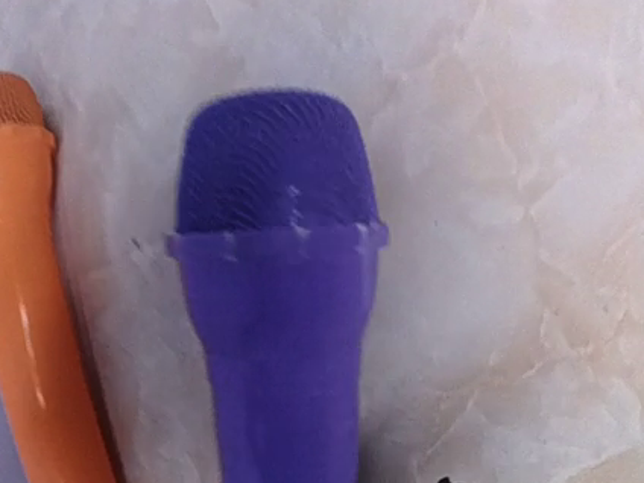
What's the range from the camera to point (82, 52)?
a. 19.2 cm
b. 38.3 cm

a

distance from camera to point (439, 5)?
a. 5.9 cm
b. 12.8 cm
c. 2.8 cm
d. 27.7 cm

b

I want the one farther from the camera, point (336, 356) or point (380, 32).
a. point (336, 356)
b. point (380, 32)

b

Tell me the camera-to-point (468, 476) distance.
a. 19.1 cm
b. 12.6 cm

b

